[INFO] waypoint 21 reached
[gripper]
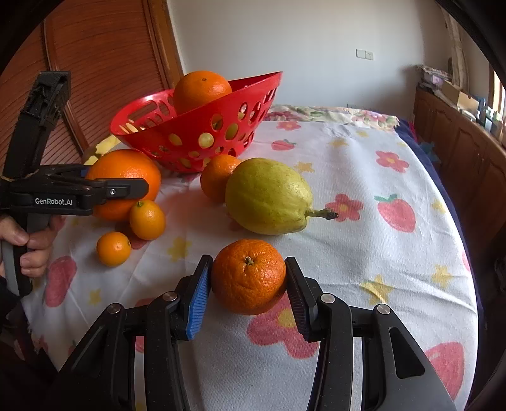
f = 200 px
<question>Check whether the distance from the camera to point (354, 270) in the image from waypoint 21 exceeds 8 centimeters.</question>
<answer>yes</answer>
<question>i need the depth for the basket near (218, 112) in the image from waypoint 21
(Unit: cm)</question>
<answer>15</answer>
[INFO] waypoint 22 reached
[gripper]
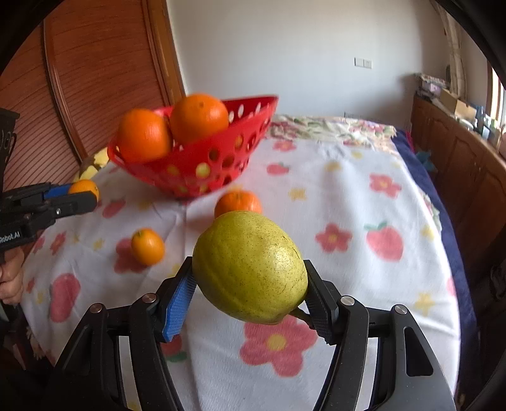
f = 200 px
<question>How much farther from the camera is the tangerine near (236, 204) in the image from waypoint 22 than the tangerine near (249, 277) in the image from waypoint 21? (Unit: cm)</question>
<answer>8</answer>
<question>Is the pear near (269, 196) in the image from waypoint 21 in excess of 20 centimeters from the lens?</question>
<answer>no</answer>
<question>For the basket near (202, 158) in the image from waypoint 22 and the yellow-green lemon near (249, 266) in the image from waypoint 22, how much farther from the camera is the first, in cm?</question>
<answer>9</answer>
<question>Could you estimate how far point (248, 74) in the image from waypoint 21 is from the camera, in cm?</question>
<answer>167</answer>
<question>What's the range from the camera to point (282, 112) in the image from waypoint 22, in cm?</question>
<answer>186</answer>
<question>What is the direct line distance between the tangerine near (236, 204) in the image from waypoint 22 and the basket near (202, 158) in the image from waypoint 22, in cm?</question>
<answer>5</answer>
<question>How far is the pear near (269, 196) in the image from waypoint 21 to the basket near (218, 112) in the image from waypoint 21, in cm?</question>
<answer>9</answer>
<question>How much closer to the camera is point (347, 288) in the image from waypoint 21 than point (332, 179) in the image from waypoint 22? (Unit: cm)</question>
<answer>13</answer>
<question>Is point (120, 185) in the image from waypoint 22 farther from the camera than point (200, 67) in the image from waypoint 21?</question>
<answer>no</answer>
